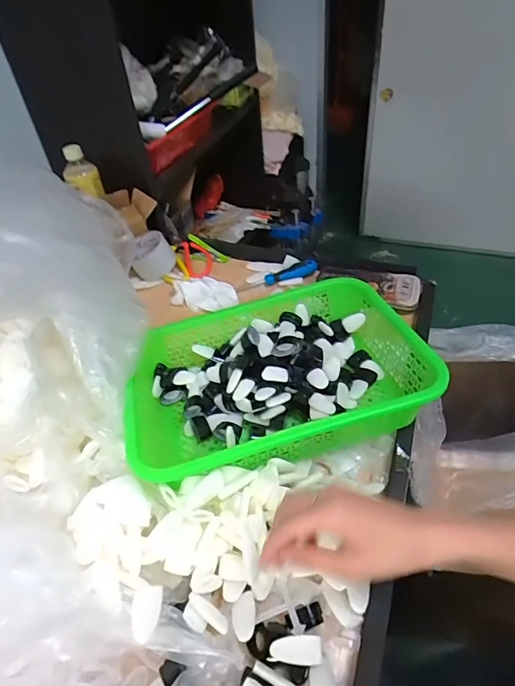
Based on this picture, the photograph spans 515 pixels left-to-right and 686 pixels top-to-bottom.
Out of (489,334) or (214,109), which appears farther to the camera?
(214,109)

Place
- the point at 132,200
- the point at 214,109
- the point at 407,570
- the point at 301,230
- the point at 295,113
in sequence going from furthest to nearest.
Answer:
the point at 295,113
the point at 301,230
the point at 214,109
the point at 132,200
the point at 407,570

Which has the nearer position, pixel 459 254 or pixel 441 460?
pixel 441 460

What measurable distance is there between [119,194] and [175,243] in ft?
0.484

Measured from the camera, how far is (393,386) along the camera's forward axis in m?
0.578

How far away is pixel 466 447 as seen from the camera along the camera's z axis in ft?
2.270

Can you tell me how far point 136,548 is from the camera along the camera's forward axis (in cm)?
41.1

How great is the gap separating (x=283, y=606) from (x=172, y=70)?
53.91 inches

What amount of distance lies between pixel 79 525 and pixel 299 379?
0.952 feet

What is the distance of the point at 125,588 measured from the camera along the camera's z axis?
396 millimetres

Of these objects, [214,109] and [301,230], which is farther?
[301,230]

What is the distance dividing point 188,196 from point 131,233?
1.262 ft

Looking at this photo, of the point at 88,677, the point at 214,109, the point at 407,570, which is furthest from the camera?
the point at 214,109

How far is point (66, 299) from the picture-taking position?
45.5 centimetres

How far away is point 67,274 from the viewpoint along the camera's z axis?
1.485 feet

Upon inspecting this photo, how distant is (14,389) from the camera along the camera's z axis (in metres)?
0.438

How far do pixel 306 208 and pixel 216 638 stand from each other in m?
1.548

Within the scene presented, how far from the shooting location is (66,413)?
1.492 feet

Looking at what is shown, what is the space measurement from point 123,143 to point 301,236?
875mm

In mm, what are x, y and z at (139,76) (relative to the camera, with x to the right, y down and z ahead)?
(-286, -644, 1051)

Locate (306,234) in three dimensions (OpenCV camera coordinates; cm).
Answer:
(18.8, -41.9, 167.9)

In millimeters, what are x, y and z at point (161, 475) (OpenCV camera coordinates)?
(-95, 131, 431)

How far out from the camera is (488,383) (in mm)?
752
